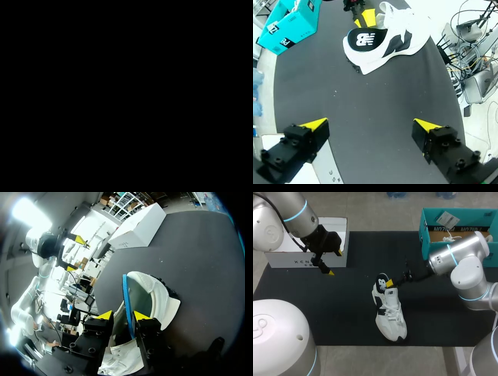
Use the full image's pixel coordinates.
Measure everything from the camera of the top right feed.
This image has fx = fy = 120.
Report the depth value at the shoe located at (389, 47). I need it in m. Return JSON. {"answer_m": 0.267}
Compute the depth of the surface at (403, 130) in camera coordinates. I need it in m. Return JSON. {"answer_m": 0.296}
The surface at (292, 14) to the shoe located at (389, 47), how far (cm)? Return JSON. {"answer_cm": 37.4}
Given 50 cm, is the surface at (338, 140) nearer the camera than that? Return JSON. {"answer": true}
